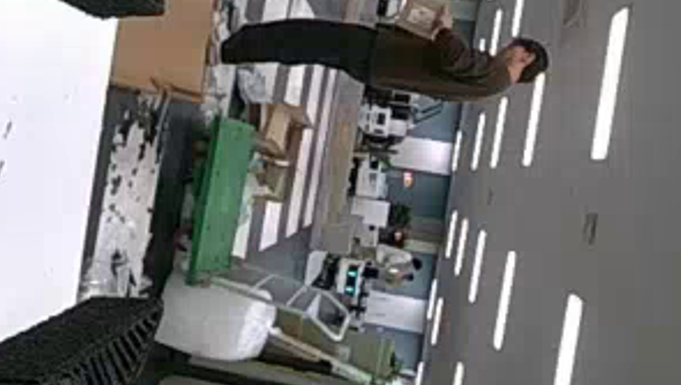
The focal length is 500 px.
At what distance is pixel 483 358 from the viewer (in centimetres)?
711.6

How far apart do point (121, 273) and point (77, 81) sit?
1803 mm

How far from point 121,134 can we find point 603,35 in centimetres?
434.7

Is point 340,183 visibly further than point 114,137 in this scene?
Yes

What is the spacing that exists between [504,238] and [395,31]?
5.205 metres

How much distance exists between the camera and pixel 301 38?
2.560 m

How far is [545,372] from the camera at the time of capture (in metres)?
4.675

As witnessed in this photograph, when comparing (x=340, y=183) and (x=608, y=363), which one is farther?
(x=340, y=183)

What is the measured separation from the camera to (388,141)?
31.006 feet

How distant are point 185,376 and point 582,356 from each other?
2981 mm

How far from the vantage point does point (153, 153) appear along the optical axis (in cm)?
224.1

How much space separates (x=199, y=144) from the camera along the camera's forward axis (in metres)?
2.715

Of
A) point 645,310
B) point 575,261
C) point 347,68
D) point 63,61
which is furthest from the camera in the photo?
point 575,261

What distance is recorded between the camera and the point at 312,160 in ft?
19.783

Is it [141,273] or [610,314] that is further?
[610,314]

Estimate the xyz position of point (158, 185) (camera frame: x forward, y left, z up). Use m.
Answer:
(2.349, 0.850, 0.036)

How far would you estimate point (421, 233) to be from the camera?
10.144 metres

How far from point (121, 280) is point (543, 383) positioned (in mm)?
4007

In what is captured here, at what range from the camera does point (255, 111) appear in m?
3.374

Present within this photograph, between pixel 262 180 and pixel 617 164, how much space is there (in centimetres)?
272.8

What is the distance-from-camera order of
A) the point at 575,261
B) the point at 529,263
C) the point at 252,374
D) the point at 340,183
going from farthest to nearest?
1. the point at 340,183
2. the point at 529,263
3. the point at 575,261
4. the point at 252,374

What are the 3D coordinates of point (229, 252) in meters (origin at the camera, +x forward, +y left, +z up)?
(2.939, 0.640, -0.343)

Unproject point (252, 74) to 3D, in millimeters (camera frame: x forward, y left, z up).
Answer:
(3336, 590, 797)
